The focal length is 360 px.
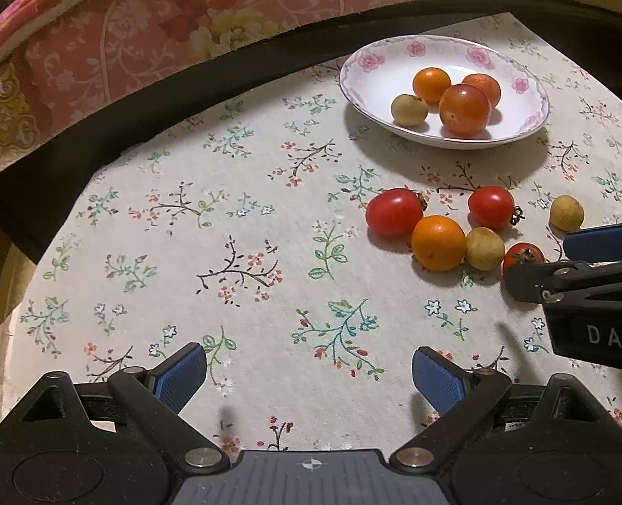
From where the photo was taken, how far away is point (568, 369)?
15.5 cm

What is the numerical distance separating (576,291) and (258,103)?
1.033 feet

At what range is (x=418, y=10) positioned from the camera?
1.052 feet

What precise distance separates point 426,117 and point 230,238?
17.7 centimetres

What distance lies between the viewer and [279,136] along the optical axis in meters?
0.295

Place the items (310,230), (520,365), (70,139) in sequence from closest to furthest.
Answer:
(520,365), (310,230), (70,139)

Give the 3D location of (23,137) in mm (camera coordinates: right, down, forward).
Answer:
(-301, -125, 273)

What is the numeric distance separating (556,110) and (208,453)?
38.2cm

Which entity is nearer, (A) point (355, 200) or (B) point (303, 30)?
(A) point (355, 200)

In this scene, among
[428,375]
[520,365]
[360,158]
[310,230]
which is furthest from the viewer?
[360,158]

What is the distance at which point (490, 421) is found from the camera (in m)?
0.071

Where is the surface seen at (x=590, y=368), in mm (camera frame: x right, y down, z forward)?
(160, 64, 152)

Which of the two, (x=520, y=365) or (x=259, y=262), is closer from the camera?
(x=520, y=365)

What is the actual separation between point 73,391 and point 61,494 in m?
0.039

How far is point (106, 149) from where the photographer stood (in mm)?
327

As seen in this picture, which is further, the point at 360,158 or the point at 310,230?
the point at 360,158

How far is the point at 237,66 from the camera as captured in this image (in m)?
0.318

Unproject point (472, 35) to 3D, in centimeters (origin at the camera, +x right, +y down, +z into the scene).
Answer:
(19.3, -26.4, 34.4)

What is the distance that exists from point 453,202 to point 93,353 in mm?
263

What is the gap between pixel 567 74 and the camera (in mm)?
305

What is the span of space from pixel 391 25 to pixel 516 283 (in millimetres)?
313

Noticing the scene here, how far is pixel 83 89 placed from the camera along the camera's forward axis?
10.99 inches

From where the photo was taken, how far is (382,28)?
1.073 feet
